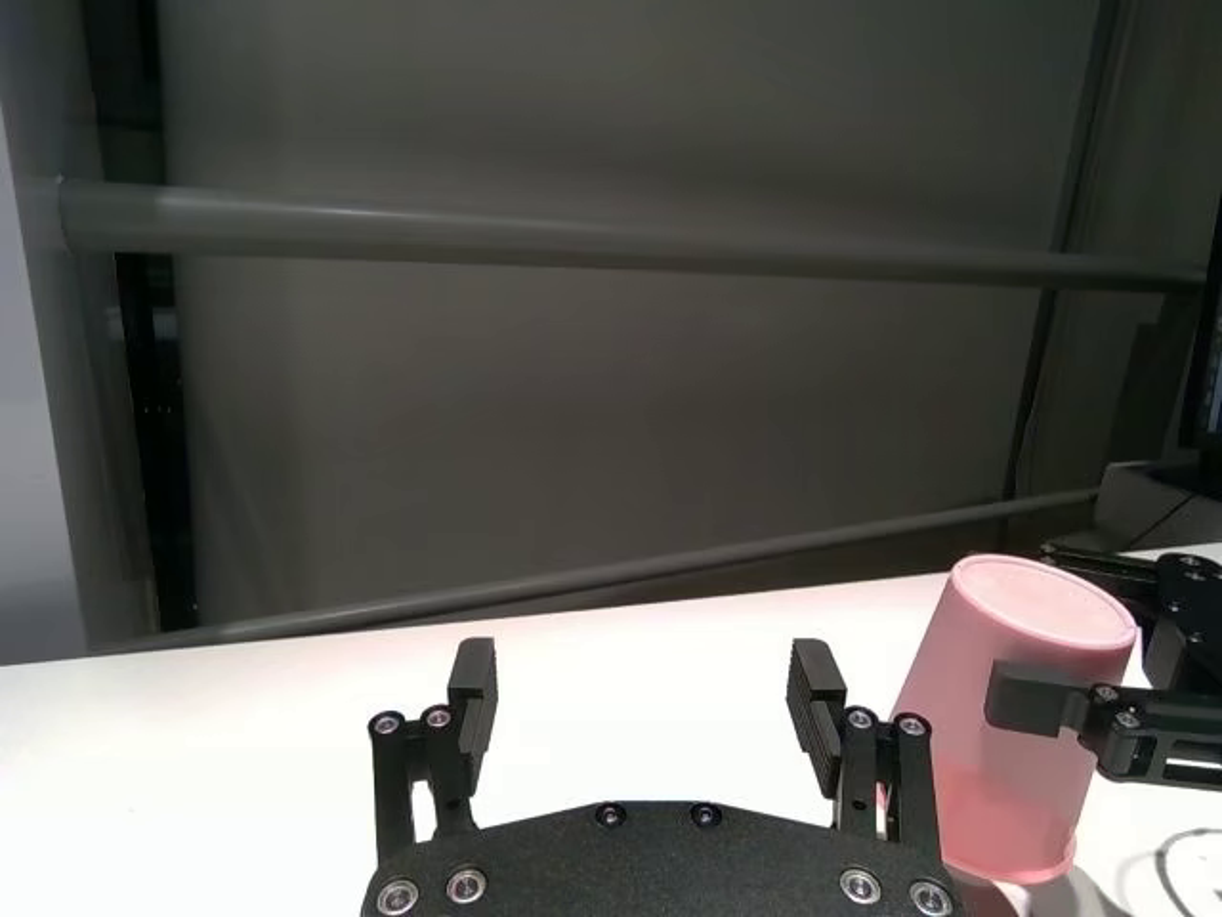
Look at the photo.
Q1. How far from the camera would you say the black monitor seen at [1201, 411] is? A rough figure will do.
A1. 90 centimetres

